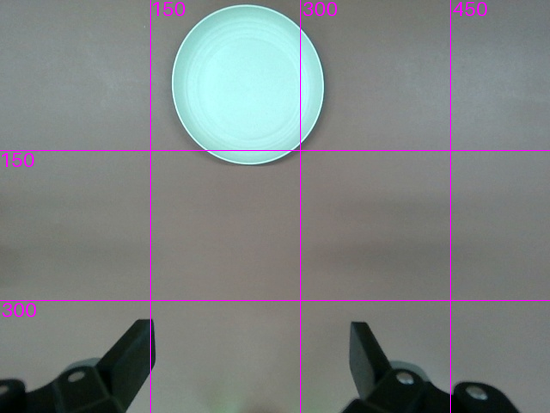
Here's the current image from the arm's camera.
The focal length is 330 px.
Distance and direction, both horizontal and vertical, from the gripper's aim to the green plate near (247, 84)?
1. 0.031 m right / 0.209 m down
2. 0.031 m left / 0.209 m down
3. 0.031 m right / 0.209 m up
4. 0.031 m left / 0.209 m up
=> 4. 0.031 m left / 0.209 m up
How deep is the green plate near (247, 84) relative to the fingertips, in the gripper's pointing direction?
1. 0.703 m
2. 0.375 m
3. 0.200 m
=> 2. 0.375 m
